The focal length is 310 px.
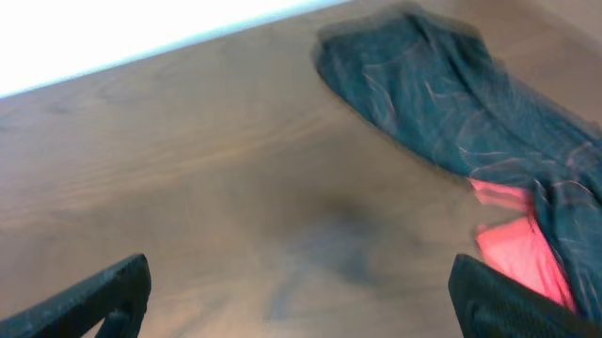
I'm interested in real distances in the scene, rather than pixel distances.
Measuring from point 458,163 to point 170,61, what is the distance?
1.739 ft

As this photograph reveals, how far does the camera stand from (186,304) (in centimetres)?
33.4

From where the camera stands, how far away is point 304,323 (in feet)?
1.012

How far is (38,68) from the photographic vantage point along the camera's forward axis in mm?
594

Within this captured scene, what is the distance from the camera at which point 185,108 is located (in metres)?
0.508

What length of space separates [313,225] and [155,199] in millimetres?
221

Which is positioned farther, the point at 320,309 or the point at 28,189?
the point at 28,189

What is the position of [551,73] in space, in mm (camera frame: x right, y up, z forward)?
(368, 136, 439)

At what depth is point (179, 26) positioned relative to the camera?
0.607m

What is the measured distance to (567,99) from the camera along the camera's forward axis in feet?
1.349

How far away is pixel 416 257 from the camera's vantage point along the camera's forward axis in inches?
12.90

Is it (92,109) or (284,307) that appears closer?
(284,307)

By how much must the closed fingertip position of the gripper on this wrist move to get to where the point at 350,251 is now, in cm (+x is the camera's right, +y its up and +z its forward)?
(5.9, -5.9, 24.7)

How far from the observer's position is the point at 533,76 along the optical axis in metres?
0.441

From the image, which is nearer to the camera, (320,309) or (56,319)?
(56,319)

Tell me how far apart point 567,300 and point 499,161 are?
14.2 centimetres

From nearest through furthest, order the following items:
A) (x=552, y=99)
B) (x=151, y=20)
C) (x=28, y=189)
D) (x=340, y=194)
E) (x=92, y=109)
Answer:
1. (x=340, y=194)
2. (x=552, y=99)
3. (x=28, y=189)
4. (x=92, y=109)
5. (x=151, y=20)

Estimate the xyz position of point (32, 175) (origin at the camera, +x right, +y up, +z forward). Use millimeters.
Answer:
(-416, -12, 473)

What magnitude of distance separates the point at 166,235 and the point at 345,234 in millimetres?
224

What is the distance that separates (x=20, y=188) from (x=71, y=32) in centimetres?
30.0

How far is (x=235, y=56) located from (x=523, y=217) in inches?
19.85

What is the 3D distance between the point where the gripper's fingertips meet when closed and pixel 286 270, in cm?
25.8

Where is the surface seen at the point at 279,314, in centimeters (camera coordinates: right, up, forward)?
(-1.9, -15.4, 31.6)

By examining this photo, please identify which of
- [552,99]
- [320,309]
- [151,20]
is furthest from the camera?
[151,20]

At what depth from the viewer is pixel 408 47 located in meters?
0.439

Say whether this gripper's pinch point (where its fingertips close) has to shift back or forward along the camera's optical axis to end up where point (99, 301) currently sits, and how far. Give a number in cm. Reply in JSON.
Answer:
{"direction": "back", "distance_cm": 2.2}

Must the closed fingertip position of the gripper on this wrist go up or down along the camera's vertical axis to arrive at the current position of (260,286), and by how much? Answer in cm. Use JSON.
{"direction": "down", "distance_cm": 9.6}
